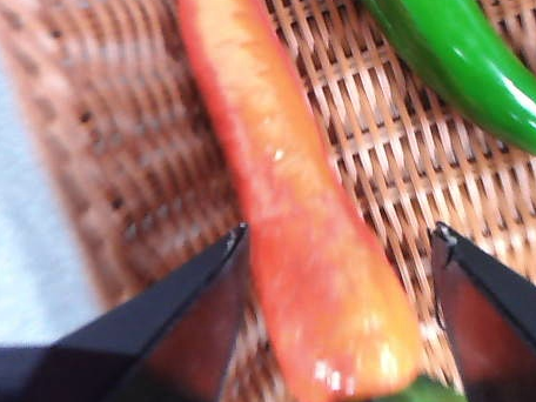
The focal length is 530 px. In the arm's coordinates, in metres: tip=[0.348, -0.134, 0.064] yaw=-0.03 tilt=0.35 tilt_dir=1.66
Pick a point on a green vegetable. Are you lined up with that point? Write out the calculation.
Green vegetable: at (428, 397)
Spot straight below the gripper: (343, 233)
Gap right in the picture ≈ 0.022 m
Gap up in the picture ≈ -0.043 m
Picture right, in the arm's axes = (cos(yaw), sin(yaw)) = (cos(-0.03), sin(-0.03)) = (1.000, -0.030)
Picture up, in the arm's axes = (-sin(yaw), cos(yaw)) = (0.030, 1.000)
Move = gap right × picture right + gap up × picture up = 0.022 × (1.000, -0.030) + (-0.043) × (0.030, 1.000) = (0.021, -0.044) m
Target = tip + move = (0.348, -0.134) + (0.021, -0.044) = (0.369, -0.178) m
Length of the move = √(0.021² + (-0.044)²) = 0.049 m
Lined up (within 0.02 m)? 0.049 ≥ 0.02, so no
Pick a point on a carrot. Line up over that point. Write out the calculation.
Carrot: at (341, 323)
Spot straight below the gripper: (343, 233)
Gap right in the picture ≈ 0.000 m
Gap up in the picture ≈ -0.022 m
Picture right, in the arm's axes = (cos(yaw), sin(yaw)) = (cos(-0.03), sin(-0.03)) = (1.000, -0.030)
Picture up, in the arm's axes = (-sin(yaw), cos(yaw)) = (0.030, 1.000)
Move = gap right × picture right + gap up × picture up = 0.000 × (1.000, -0.030) + (-0.022) × (0.030, 1.000) = (-0.001, -0.022) m
Target = tip + move = (0.348, -0.134) + (-0.001, -0.022) = (0.347, -0.156) m
Length of the move = √((-0.001)² + (-0.022)²) = 0.022 m
Lined up already (within 0.02 m)? 0.022 ≥ 0.02, so no
